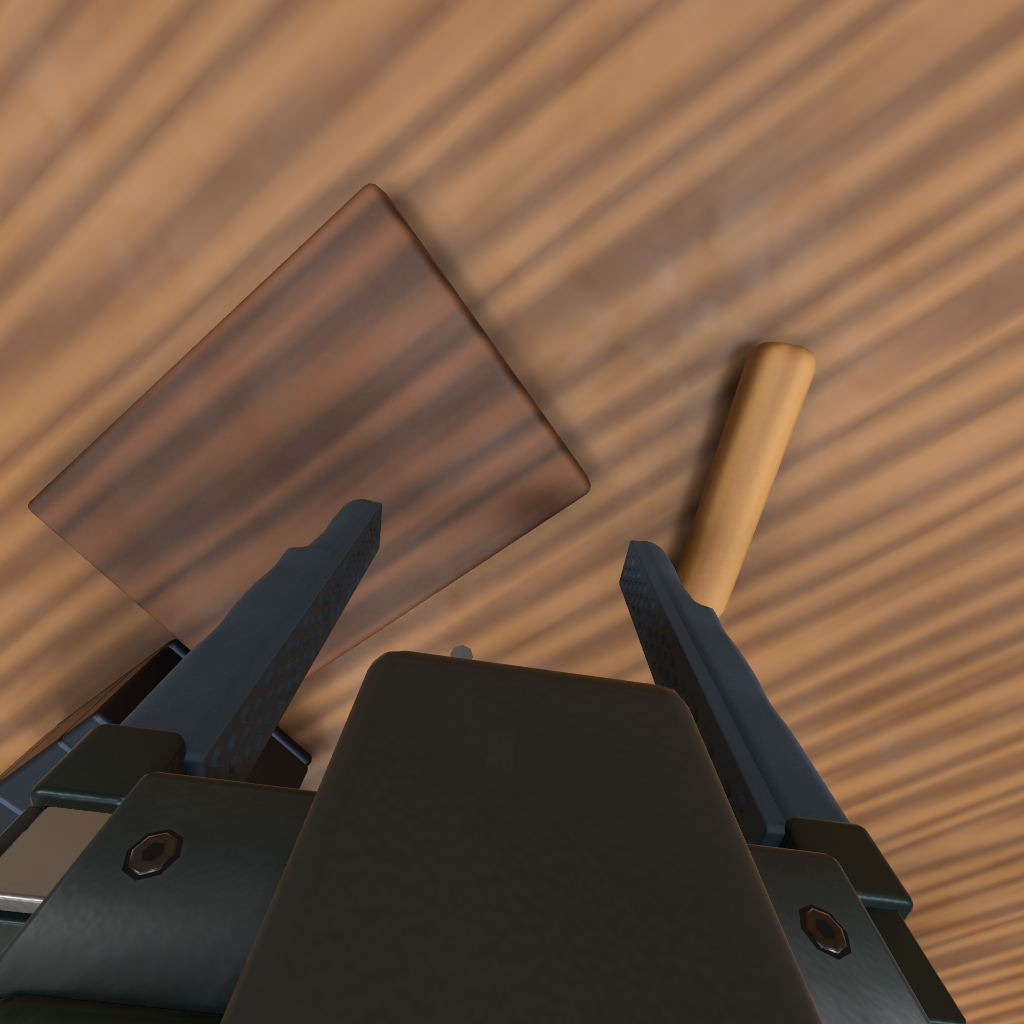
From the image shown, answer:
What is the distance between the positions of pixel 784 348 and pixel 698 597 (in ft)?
0.373

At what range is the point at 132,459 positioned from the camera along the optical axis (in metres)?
0.226

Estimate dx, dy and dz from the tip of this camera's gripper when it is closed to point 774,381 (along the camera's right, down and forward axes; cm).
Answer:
(10.7, -6.3, 3.4)

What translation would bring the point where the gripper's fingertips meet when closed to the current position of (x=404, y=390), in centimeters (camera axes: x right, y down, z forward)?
(-4.2, -6.1, 4.4)

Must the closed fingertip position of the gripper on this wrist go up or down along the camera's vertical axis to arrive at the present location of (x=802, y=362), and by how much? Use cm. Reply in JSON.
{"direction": "up", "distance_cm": 6.9}

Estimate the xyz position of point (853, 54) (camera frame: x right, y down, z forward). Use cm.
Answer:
(12.3, -16.5, 18.3)

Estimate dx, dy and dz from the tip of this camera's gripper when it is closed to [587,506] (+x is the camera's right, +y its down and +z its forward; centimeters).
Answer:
(4.0, -1.3, 8.1)

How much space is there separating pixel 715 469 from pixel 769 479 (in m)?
0.022

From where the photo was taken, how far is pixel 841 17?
0.587 ft

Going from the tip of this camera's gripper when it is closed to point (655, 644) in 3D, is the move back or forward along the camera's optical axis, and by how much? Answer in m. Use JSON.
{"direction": "back", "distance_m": 0.038}

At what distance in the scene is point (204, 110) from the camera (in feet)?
0.632

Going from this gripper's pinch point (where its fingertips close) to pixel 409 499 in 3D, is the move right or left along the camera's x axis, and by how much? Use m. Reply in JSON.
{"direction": "left", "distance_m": 0.044}

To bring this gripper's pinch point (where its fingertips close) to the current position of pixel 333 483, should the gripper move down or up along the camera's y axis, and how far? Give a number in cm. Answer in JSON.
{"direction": "up", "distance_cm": 2.3}

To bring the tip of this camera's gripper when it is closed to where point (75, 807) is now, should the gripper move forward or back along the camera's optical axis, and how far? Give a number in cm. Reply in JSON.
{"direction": "back", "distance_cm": 10.9}

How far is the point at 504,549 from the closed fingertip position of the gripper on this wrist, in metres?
0.091

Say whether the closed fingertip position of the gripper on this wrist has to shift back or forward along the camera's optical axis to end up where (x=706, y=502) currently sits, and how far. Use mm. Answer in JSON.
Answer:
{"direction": "forward", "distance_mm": 64}

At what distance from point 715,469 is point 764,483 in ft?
0.069

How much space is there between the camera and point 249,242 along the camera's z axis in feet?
0.686

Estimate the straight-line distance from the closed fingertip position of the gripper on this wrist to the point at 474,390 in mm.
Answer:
76

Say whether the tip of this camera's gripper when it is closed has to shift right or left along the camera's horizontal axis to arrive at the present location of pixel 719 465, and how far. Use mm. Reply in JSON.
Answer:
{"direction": "right", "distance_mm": 95}
